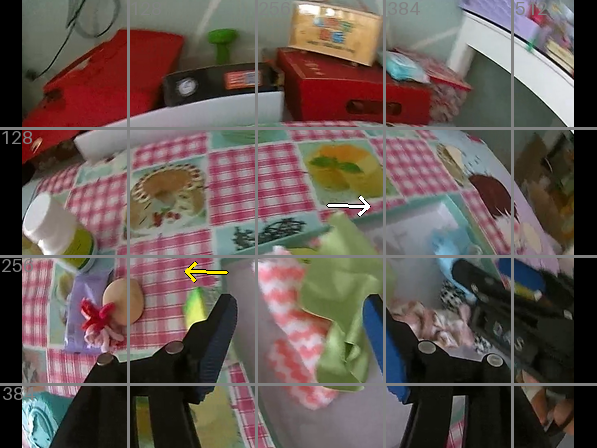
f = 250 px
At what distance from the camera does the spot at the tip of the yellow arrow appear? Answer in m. About 0.237 m
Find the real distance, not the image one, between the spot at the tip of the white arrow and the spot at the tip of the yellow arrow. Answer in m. About 0.225 m
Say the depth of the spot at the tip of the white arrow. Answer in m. About 0.302 m
